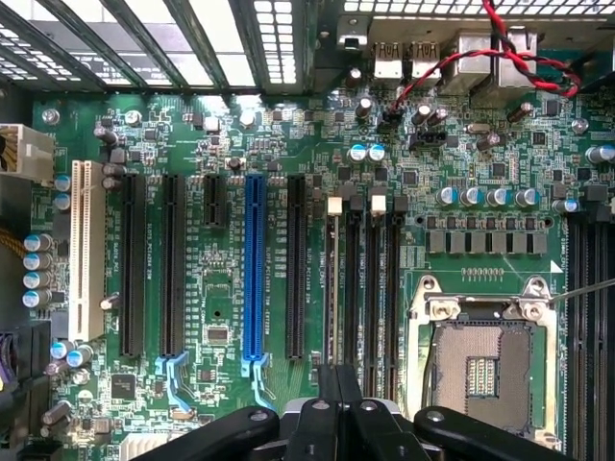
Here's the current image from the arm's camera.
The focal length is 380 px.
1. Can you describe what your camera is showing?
I see a green computer motherboard inside a metal case, with expansion slots, memory slots and an open CPU socket, and black gripper fingers at the bottom.
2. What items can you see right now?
Motherboard, expansion slots, memory slots, CPU socket, capacitors, red and black wires, gripper
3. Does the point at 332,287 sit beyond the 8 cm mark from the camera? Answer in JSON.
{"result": true}
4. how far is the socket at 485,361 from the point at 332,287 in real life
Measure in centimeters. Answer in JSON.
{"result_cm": 8.8}
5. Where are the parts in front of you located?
They are on a green circuit board inside an open metal computer case.
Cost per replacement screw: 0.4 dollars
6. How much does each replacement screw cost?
Each replacement screw costs 0.4 dollars.
